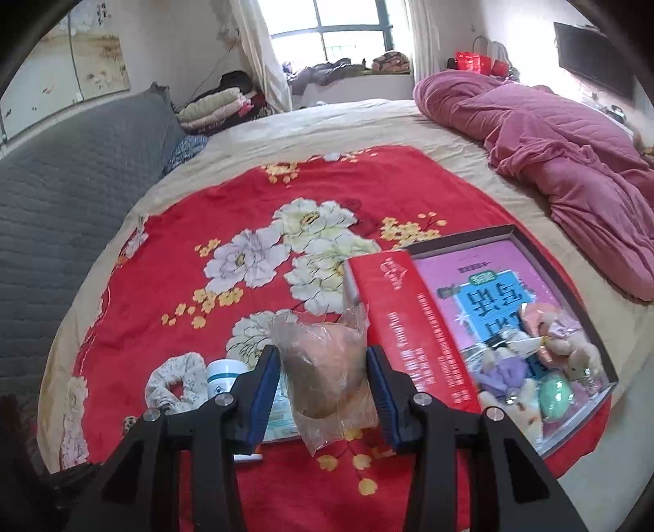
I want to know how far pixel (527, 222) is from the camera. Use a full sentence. In camera coordinates, pixel (527, 222) has a depth of 36.6 cm.
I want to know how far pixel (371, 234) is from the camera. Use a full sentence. In camera coordinates, pixel (371, 234) has a depth of 40.2 cm.
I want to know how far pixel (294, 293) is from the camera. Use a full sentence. In camera coordinates, pixel (294, 293) has a depth of 33.3 cm.
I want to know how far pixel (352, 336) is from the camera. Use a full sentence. In camera coordinates, pixel (352, 336) has a depth of 11.3 cm.
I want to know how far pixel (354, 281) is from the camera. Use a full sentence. In camera coordinates, pixel (354, 281) has a depth of 22.6 cm.
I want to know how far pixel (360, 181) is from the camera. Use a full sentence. In camera coordinates, pixel (360, 181) has a depth of 52.1 cm.
